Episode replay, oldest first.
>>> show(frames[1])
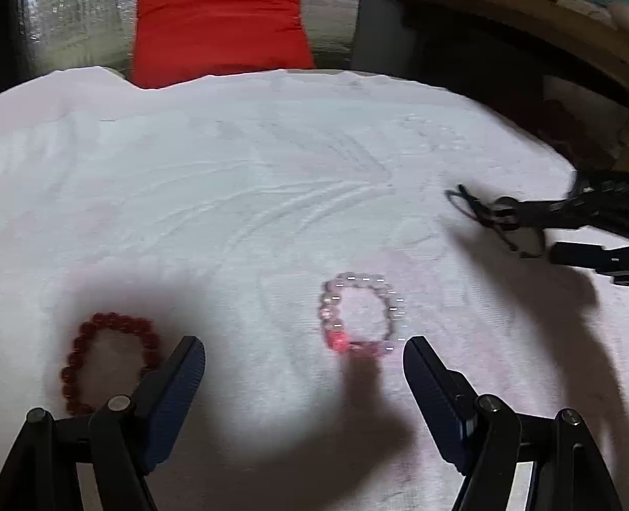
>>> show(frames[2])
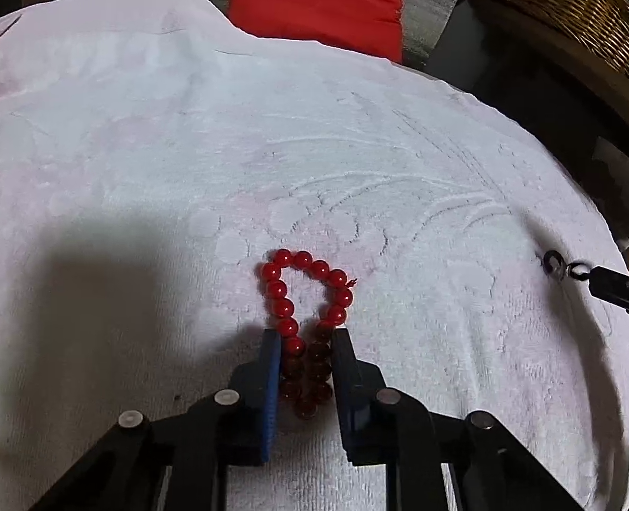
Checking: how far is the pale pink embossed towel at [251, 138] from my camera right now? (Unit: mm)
I'd say 199 millimetres.
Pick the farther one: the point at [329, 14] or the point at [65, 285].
The point at [329, 14].
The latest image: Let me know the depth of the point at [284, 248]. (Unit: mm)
The point at [284, 248] sits about 151 millimetres away.
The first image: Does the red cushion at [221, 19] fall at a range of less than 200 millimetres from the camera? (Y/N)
N
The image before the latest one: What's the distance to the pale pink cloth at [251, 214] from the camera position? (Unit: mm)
I'd estimate 194 millimetres.
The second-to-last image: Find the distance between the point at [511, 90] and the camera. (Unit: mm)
Somewhere near 625 millimetres.
